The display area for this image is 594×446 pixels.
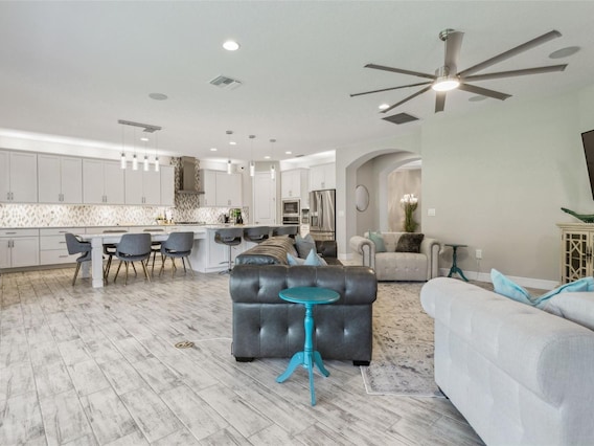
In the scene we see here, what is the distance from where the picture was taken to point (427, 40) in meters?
3.00

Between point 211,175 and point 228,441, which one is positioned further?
point 211,175

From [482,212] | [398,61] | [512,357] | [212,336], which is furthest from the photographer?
[482,212]

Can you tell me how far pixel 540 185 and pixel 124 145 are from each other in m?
8.15

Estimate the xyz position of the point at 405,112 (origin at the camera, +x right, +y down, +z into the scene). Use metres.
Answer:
(1.77, -1.82, 5.22)

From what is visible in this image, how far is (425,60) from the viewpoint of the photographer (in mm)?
3390

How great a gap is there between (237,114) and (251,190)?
4.84 m

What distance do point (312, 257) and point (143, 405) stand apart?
154 cm

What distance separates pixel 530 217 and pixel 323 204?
452cm

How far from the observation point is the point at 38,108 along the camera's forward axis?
4.58 meters

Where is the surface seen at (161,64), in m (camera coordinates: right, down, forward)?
(-1.47, -1.72, 3.32)

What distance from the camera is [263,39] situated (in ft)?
9.50

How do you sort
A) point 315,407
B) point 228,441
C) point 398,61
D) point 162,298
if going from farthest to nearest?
1. point 162,298
2. point 398,61
3. point 315,407
4. point 228,441

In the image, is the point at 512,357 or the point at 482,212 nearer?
the point at 512,357

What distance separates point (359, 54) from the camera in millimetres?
3236

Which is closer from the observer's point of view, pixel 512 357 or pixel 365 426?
pixel 512 357

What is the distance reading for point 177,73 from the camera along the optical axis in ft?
11.6

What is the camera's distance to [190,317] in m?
3.41

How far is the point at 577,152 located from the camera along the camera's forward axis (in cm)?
448

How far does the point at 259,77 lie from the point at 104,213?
5966 mm

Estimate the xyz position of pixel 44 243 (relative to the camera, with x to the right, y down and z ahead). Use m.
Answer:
(-5.29, 0.43, 6.30)

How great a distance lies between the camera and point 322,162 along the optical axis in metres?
9.11

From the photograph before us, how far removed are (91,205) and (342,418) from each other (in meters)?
7.80
